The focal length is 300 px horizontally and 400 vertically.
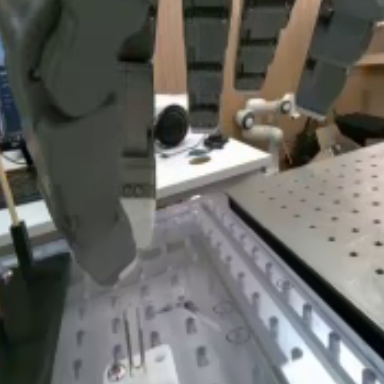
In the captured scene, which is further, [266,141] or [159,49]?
[266,141]

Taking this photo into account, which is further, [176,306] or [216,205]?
[216,205]

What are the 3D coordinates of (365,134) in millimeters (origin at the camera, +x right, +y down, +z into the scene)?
(1216, -302, 2115)

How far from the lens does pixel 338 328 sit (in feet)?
0.61

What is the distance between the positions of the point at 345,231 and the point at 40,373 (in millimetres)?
257

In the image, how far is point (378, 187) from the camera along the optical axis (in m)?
0.34

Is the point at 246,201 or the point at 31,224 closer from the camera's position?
the point at 246,201

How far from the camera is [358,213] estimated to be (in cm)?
29.7

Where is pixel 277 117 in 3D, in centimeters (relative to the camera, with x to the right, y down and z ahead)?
(82.3, -54.1, 290.7)

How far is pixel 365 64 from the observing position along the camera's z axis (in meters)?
2.62

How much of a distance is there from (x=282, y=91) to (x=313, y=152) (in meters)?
0.54

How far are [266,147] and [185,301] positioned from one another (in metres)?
2.65

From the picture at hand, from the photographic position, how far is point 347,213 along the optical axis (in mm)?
301

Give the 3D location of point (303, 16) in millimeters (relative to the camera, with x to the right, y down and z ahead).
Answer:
(1068, -1264, 2870)

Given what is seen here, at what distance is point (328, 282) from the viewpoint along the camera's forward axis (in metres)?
0.22

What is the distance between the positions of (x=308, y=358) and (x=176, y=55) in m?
2.49

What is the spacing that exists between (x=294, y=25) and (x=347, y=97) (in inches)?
29.31

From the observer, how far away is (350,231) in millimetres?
274

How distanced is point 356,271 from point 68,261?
253 millimetres

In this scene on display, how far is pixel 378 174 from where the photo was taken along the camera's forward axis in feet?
1.20

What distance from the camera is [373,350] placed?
0.610 feet

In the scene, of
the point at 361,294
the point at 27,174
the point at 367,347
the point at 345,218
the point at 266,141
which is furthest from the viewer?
the point at 266,141

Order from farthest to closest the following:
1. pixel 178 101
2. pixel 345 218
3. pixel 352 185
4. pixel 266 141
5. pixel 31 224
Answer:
1. pixel 266 141
2. pixel 178 101
3. pixel 31 224
4. pixel 352 185
5. pixel 345 218
